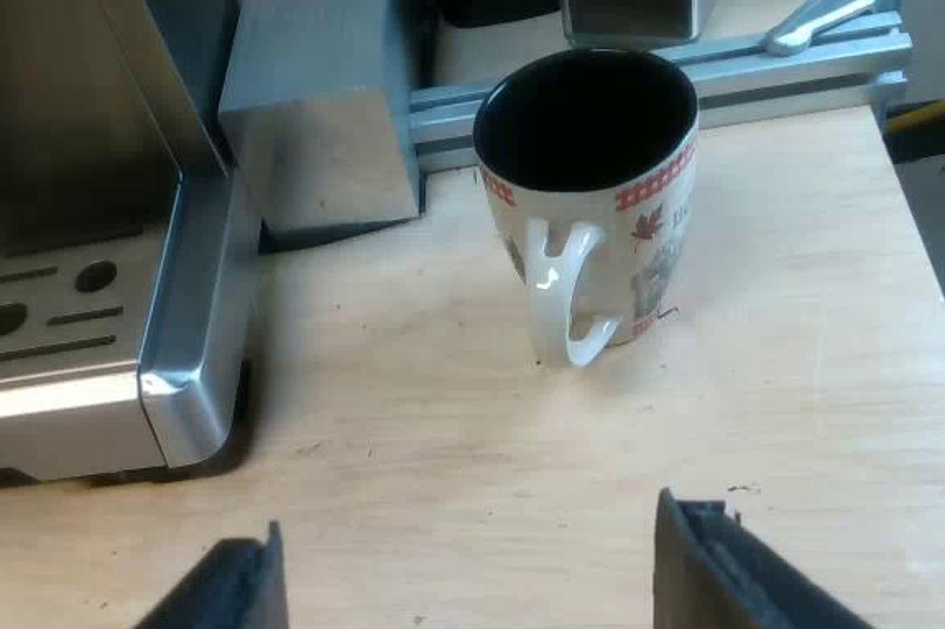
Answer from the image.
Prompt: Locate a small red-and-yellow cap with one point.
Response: I can't spot any small red-and-yellow cap.

Prompt: Actual length of the mug, please. Report lengths in centimetres.
Response: 12.2 cm

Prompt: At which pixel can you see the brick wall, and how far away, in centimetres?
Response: This photo doesn't show any brick wall.

